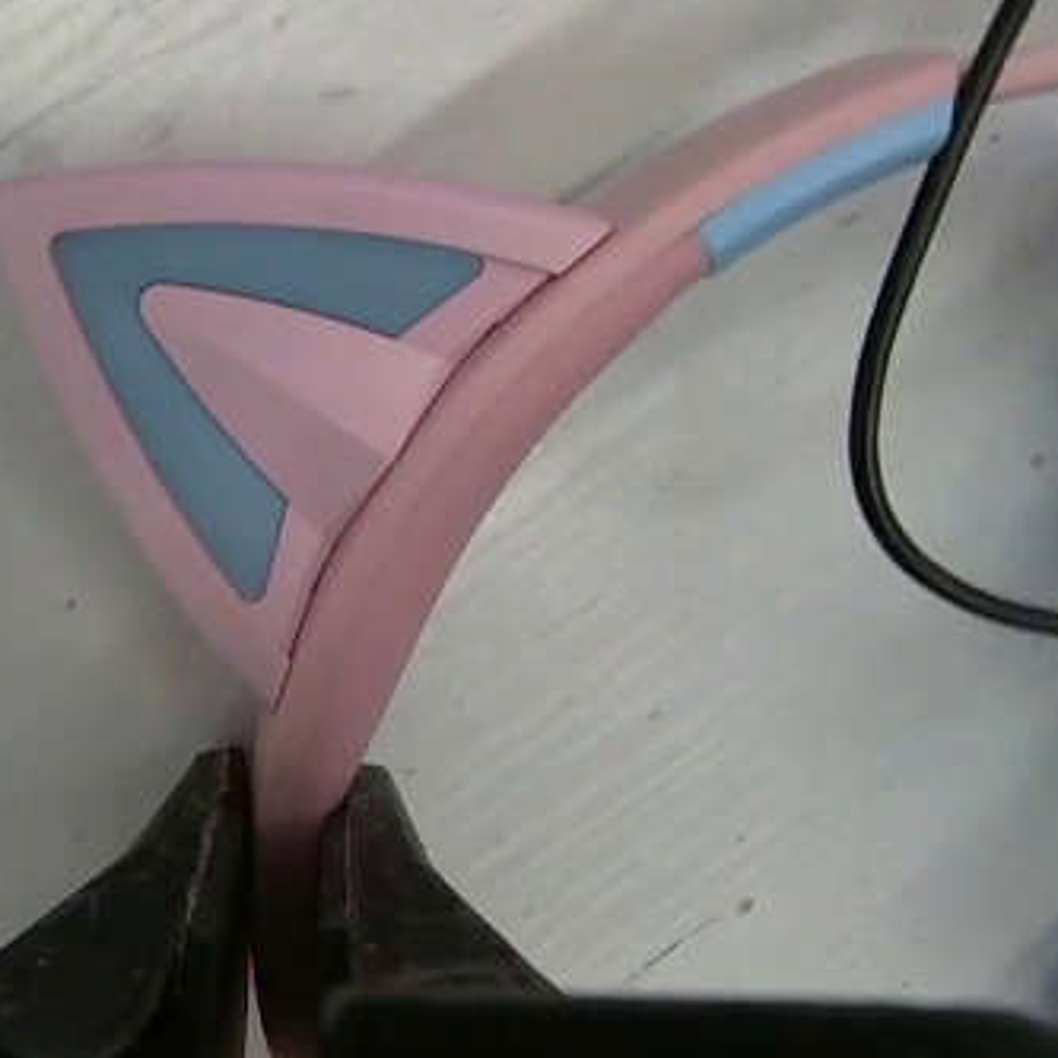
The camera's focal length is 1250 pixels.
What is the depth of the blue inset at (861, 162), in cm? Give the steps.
Actual span ≈ 2.4 cm
Edges: (706, 245), (950, 115)
Apparent span = √((950 - 706)² + (245 - 115)²) = 276 px
Depth = focal length · actual span / apparent span = 1250 · 2.4 / 276 = 10.9 cm
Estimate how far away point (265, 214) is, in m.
0.11
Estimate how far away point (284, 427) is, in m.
0.11
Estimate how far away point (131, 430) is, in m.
0.11
